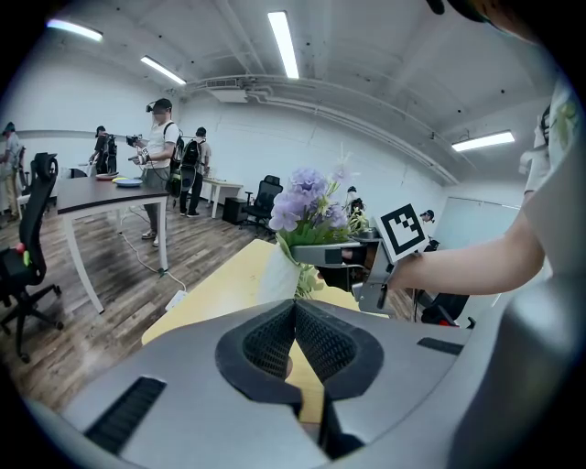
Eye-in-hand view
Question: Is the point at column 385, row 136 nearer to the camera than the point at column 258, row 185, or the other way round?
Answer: The point at column 385, row 136

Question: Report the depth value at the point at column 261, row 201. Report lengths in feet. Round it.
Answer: Roughly 10 feet

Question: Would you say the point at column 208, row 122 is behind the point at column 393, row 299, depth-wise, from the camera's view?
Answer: Yes

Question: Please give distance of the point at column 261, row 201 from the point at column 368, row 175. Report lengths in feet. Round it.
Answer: Roughly 9 feet

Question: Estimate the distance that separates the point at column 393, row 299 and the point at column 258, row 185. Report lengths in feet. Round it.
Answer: Roughly 13 feet

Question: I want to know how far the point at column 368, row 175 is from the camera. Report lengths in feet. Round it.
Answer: Roughly 10 feet

